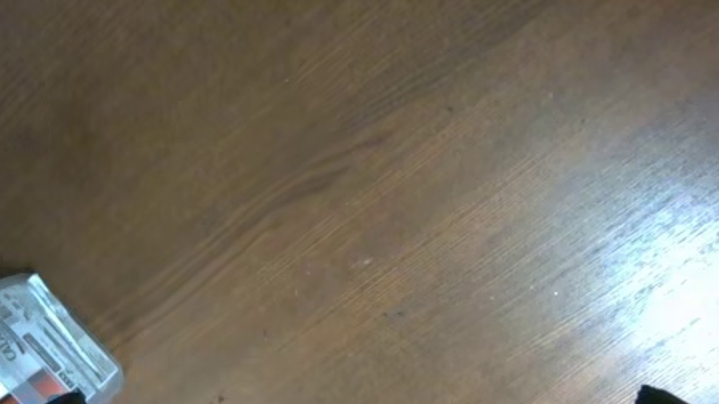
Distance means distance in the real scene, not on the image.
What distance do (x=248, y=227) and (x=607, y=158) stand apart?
25.2 cm

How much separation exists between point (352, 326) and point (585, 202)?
0.186 meters

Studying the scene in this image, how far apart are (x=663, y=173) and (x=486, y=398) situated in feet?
0.664

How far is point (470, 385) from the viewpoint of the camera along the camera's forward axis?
1.250 feet

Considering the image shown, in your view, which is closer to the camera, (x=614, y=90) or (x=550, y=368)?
(x=614, y=90)

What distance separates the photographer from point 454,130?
1.172 ft

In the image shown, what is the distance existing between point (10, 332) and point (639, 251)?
0.419 m

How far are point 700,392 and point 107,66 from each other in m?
0.485

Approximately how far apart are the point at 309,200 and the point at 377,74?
0.097m

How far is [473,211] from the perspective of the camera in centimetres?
36.4

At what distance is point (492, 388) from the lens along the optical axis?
15.01 inches

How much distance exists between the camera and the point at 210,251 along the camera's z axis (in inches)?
14.52

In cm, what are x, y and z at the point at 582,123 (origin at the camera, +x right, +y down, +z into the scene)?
(15.0, -5.2, 35.6)

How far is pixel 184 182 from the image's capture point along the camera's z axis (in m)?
0.363

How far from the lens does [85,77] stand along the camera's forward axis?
354mm

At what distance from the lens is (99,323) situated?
377 millimetres

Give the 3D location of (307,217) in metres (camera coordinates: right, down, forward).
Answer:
(-0.037, 0.012, 0.365)

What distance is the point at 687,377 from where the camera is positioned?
37.9cm

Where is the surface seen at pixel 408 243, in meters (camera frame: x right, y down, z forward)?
(0.034, 0.030, 0.367)
